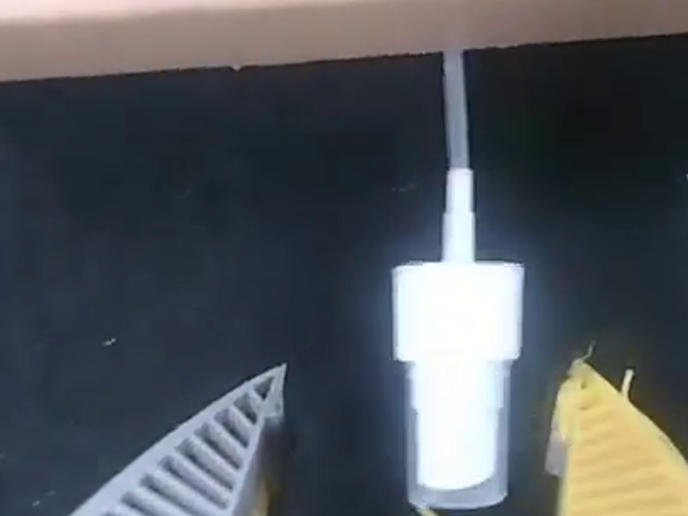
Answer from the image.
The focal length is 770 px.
the point at (71,126) depth estimate:
14.9 cm.
the point at (293,159) distance to camera:
15.3 cm.
Euclidean the point at (188,97)–the point at (310,237):
3.6 cm.
the point at (678,239) depth estimate:
16.3 cm.
the point at (68,361) depth (from camera):
15.1 cm.
dist the point at (293,159) to the point at (2,236):
5.7 cm.
